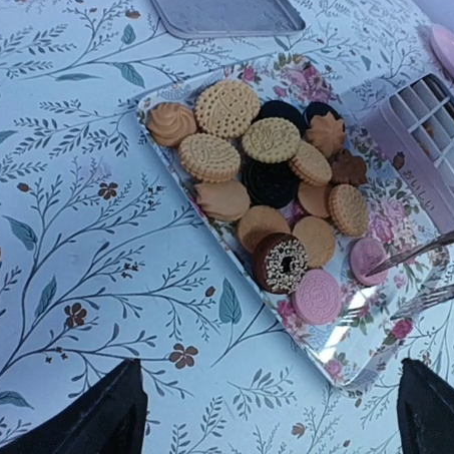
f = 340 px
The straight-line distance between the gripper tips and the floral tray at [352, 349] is 0.19 m.
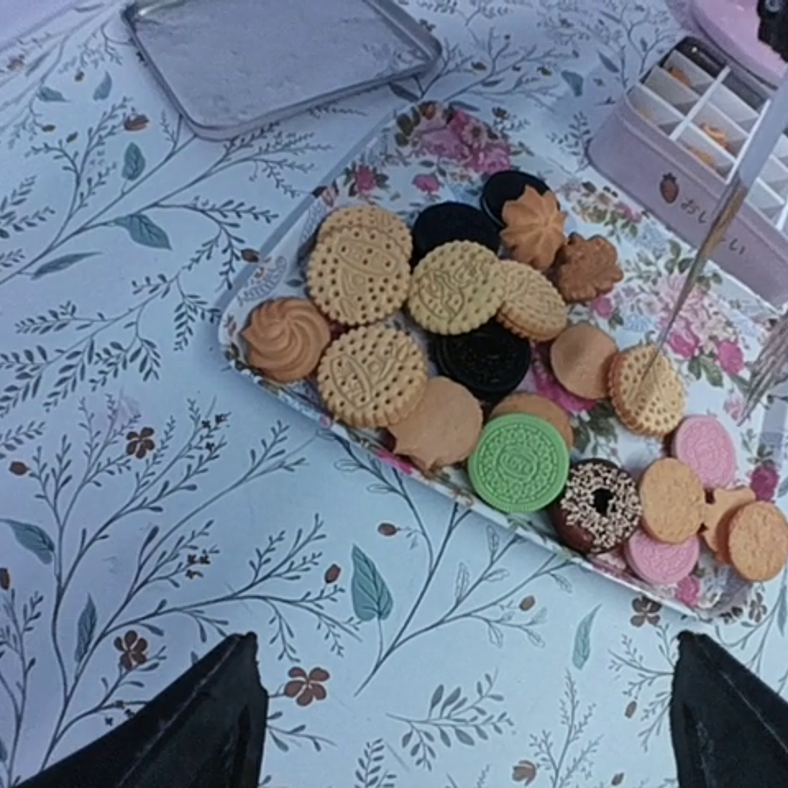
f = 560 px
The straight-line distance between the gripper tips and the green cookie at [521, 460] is 0.15 m.
